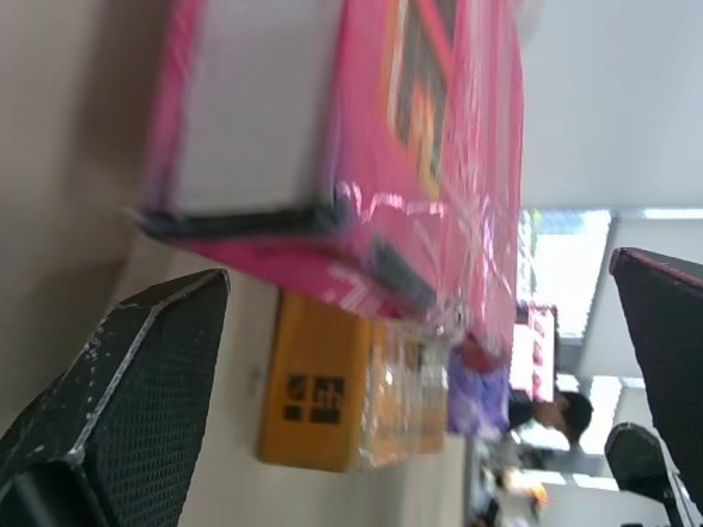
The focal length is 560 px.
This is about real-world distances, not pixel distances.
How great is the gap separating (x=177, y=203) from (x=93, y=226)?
29 mm

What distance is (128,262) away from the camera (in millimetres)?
103

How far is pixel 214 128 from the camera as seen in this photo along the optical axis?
0.248ft

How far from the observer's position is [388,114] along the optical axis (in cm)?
8.4

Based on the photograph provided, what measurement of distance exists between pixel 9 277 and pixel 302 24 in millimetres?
56

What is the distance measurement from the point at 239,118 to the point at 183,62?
1.3 centimetres

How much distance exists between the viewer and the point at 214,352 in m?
0.094

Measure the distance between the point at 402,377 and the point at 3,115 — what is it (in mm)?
154

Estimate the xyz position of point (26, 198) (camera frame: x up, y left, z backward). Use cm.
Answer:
(1.0, 4.9, -8.4)

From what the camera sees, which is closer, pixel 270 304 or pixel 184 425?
pixel 184 425

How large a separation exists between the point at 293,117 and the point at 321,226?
1.5cm

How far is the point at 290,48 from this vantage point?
7.5cm

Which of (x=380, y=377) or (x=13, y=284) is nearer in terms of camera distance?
(x=13, y=284)

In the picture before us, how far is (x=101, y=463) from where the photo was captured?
0.203 feet

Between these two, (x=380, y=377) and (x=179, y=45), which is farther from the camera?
(x=380, y=377)

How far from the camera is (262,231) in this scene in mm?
73

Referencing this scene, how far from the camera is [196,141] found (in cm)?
7.6

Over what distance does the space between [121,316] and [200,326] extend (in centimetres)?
1.6

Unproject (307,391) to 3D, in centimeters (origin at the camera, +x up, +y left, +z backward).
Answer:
(-3.9, 1.3, -17.1)

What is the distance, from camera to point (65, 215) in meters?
0.090

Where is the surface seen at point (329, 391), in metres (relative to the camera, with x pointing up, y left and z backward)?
(-0.039, 0.007, -0.168)
